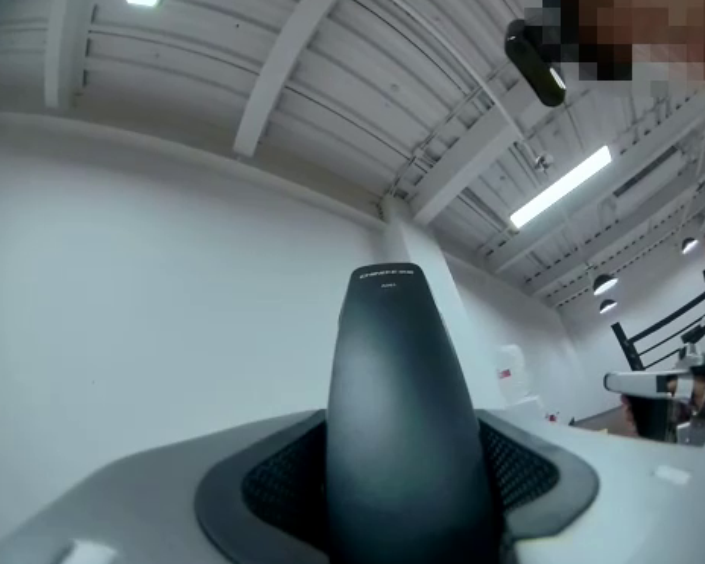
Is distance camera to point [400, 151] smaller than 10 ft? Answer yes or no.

Yes

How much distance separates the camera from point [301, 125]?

Roughly 5.8 ft

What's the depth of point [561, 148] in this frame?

Roughly 5.9 ft

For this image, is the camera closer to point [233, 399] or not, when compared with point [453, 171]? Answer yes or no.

Yes

